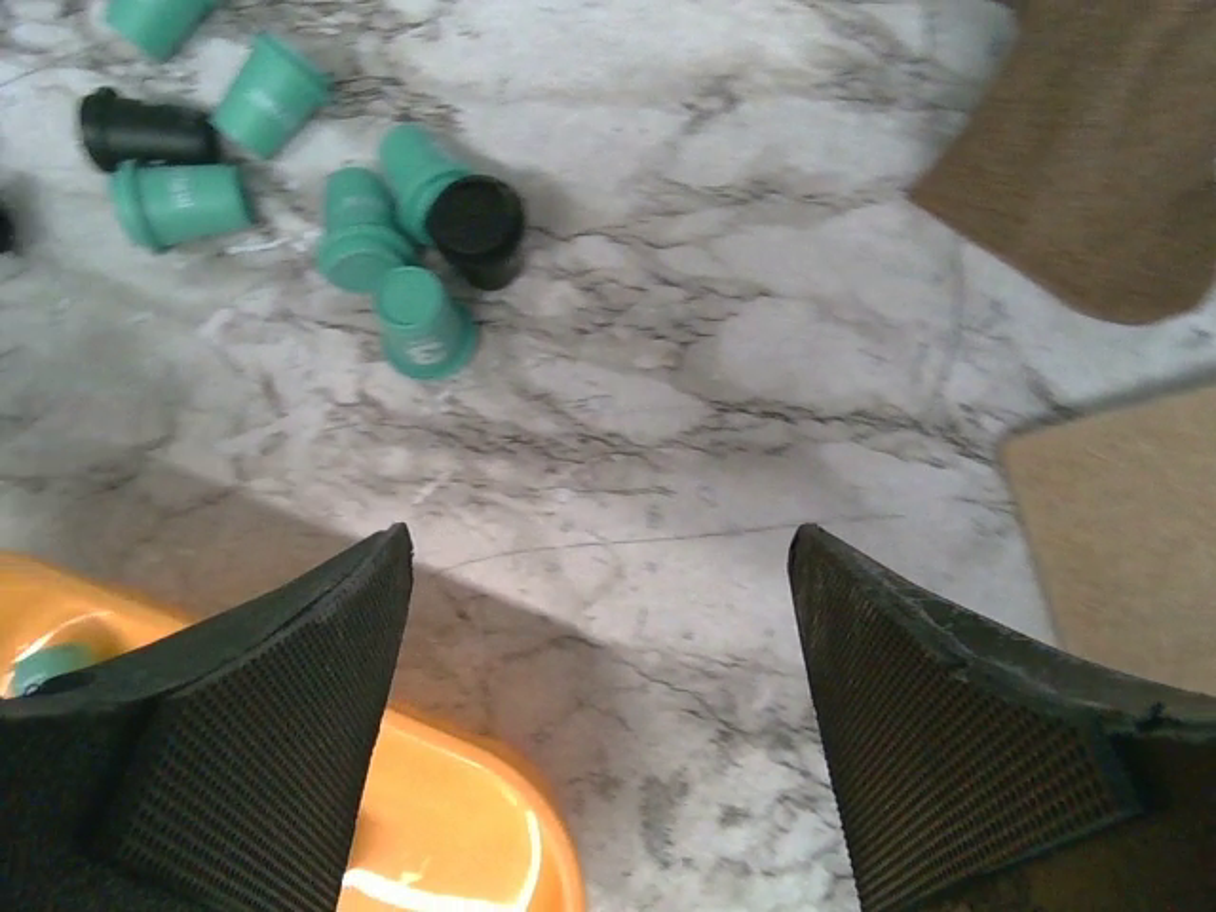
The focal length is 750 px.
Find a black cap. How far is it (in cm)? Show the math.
Location: (475, 219)
Edges: (451, 262), (518, 195)
Span in the image = sqrt((518 - 451)^2 + (262 - 195)^2) = 95 px
Real span: about 3.4 cm
Distance = focal length * real span / span in the image = 750 * 3.4 / 95 = 26.8 cm
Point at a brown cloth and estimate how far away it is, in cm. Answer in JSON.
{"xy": [1074, 175], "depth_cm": 22.8}
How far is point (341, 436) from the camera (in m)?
0.296
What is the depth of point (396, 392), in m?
0.299
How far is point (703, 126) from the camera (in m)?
0.318
